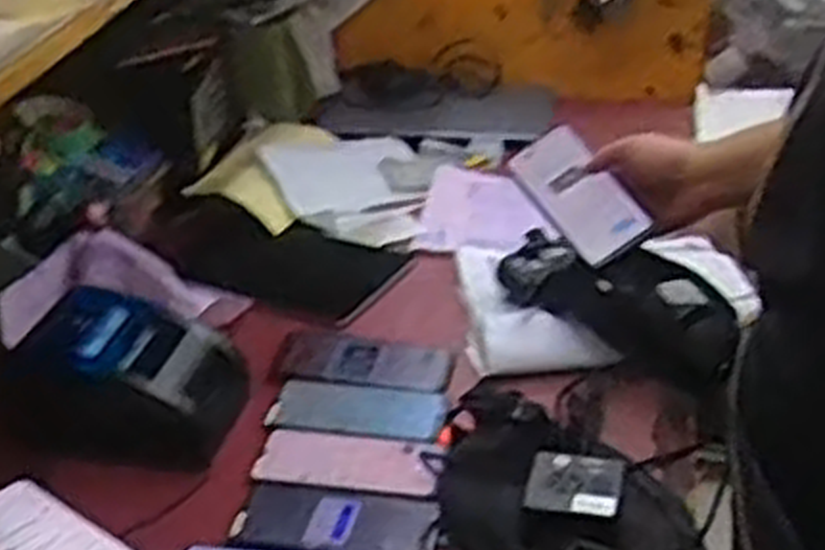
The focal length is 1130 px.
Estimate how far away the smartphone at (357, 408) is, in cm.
105.3
